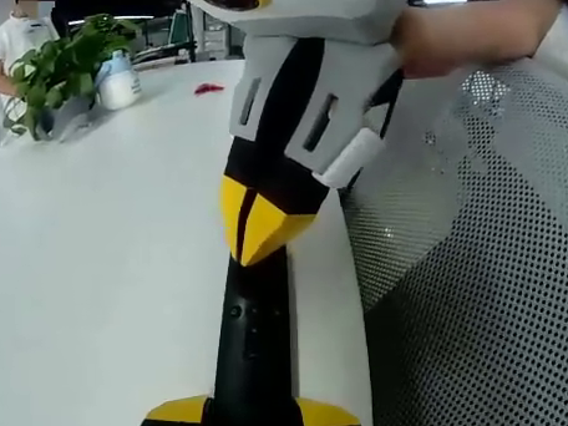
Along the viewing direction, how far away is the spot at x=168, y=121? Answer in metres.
0.413 m
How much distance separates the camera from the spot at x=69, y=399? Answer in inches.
3.7 in
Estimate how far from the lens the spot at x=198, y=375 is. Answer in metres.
0.129 m
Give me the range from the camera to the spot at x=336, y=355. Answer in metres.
0.147 m
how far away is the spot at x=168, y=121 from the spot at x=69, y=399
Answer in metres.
0.430 m
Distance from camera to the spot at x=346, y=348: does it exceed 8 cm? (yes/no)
yes
